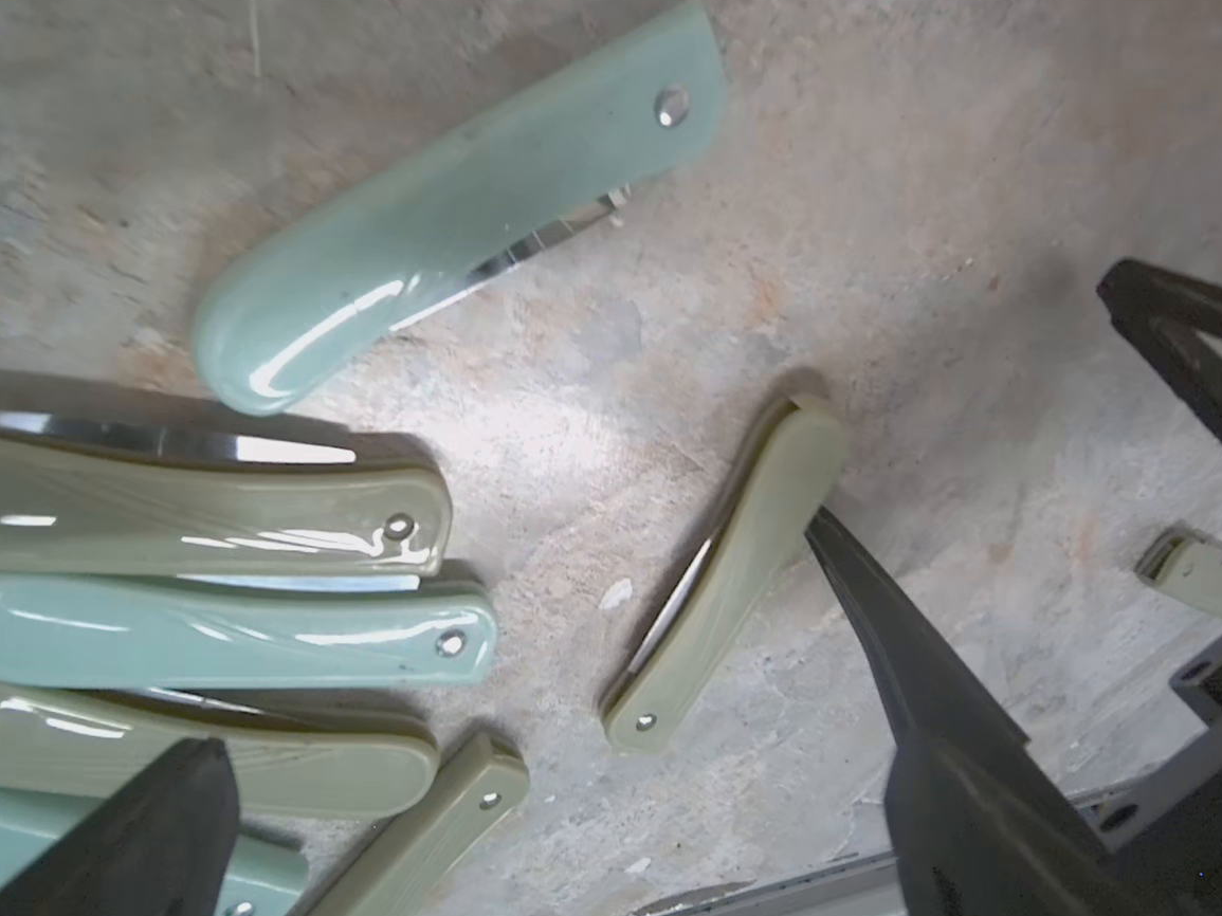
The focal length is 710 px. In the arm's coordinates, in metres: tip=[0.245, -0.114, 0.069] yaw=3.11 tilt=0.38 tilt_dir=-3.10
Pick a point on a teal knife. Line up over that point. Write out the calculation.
Teal knife: at (517, 183)
Going straight down, the gripper lands at: (460, 502)
Error right in the picture ≈ 0.011 m
Error up in the picture ≈ 0.062 m
Picture right, in the arm's axes = (cos(yaw), sin(yaw)) = (cos(3.11), sin(3.11)) = (-1.000, 0.032)
Picture up, in the arm's axes = (-sin(yaw), cos(yaw)) = (-0.032, -1.000)
Move = error right * picture right + error up * picture up = 0.011 * (-1.000, 0.032) + 0.062 * (-0.032, -1.000) = (-0.013, -0.062) m
New position = tip + move = (0.245, -0.114) + (-0.013, -0.062) = (0.232, -0.176) m
Length of the move = sqrt((-0.013)^2 + (-0.062)^2) = 0.063 m
Lined up before the move (within 0.02 m)? 0.063 >= 0.02, so no
